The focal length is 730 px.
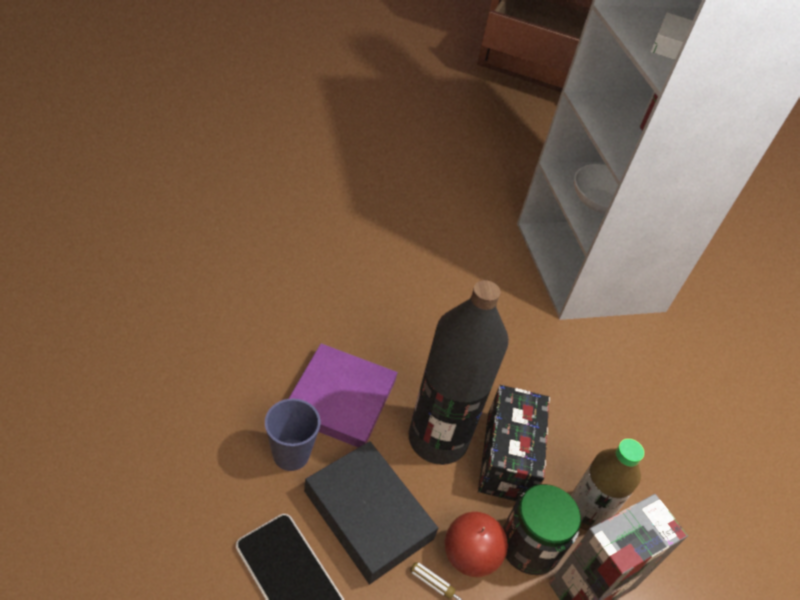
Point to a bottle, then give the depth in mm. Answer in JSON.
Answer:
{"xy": [608, 483], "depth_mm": 886}

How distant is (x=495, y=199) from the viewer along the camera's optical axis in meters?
1.411

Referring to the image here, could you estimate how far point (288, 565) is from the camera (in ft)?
2.875

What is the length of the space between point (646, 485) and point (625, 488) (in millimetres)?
165

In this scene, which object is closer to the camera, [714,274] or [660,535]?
[660,535]

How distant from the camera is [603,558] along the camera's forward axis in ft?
2.588

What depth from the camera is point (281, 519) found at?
91.4cm

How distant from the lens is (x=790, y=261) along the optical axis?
1405mm

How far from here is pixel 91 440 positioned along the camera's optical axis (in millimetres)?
959

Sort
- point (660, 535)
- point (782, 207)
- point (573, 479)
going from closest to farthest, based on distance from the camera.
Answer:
point (660, 535)
point (573, 479)
point (782, 207)

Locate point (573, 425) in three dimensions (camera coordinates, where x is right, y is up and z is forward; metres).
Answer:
(0.258, -0.187, 1.079)

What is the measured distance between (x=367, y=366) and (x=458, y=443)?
188 millimetres

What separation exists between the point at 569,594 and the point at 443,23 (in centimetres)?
145.3

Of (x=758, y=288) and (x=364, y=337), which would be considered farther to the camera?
(x=758, y=288)

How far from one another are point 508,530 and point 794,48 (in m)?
0.688

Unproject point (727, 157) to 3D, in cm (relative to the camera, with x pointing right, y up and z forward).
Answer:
(45.5, 19.8, 100.7)

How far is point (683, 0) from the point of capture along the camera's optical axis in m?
1.072

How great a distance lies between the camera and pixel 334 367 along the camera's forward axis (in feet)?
3.488
